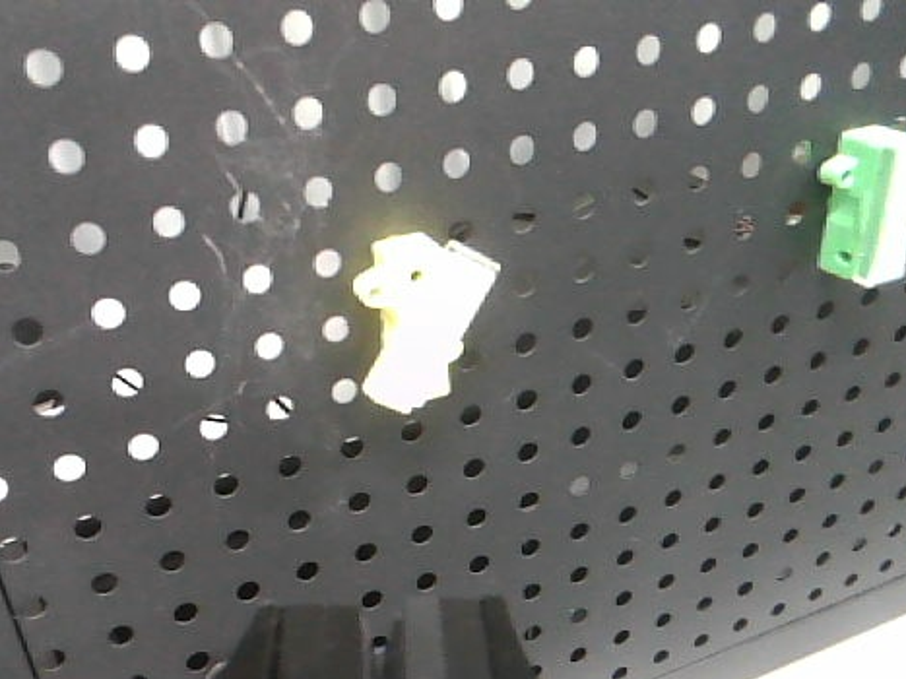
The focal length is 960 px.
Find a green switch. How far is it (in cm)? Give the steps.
Position in the image: (877, 169)
Endpoints: (850, 279), (882, 127)
Apparent span = √((882 - 850)² + (279 - 127)²) = 155 px
Real span ≈ 3.7 cm
Depth = focal length × real span / apparent span = 960 × 3.7 / 155 = 22.9 cm
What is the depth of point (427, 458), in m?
0.24
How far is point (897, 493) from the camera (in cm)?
31.9
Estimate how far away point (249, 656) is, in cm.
9.4
